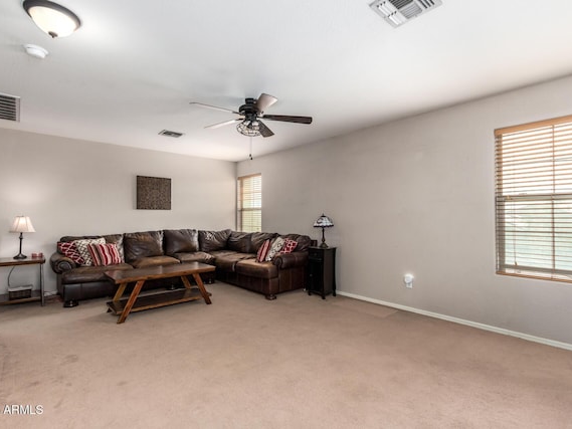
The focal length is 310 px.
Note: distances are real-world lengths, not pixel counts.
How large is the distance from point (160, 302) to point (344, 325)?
2282mm

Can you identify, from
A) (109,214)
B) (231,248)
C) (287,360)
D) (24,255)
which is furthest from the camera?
(231,248)

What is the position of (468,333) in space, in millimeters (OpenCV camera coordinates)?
(1896, 1227, 3196)

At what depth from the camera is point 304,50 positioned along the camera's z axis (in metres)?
2.43

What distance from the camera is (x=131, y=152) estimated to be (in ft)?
18.8

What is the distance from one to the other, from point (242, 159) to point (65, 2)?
5045 mm

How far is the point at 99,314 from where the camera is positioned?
3.87 m

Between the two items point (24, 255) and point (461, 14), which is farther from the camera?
point (24, 255)

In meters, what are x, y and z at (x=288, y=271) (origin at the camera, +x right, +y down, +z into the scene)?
(0.03, 0.88, 4.83)

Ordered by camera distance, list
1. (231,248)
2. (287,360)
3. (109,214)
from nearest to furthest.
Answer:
1. (287,360)
2. (109,214)
3. (231,248)

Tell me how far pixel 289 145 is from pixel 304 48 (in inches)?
125

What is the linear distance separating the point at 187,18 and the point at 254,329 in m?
2.84

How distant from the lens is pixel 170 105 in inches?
144

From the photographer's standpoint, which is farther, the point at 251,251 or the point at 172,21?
the point at 251,251

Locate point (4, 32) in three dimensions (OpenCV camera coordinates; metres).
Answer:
(-1.96, -1.27, 2.24)

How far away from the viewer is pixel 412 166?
13.1 ft

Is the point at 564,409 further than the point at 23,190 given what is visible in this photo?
No

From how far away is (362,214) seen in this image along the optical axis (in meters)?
4.57

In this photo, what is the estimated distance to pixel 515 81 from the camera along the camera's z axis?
2944mm

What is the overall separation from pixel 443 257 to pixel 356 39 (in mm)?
2645

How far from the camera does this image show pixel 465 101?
345 cm

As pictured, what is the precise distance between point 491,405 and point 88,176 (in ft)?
19.6

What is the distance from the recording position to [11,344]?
2993mm
